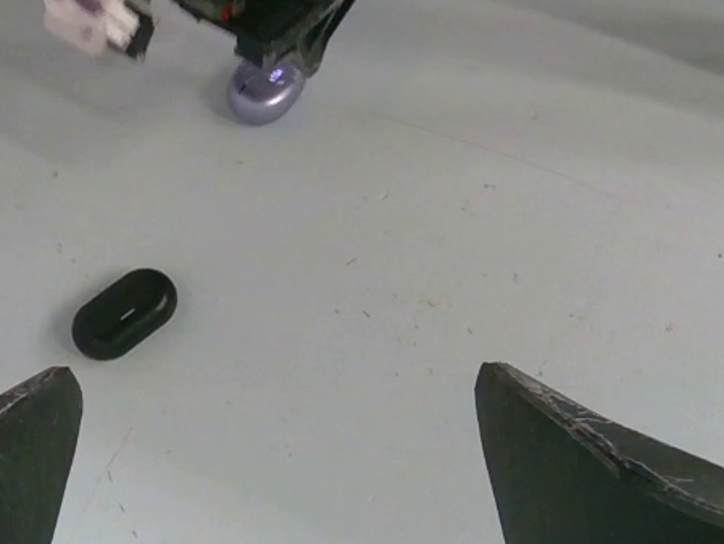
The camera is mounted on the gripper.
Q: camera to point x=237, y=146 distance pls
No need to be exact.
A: That's 48 cm.
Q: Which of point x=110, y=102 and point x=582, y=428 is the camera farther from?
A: Point x=110, y=102.
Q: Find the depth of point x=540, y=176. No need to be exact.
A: Roughly 49 cm.
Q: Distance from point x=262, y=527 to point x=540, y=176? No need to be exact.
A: Approximately 29 cm.
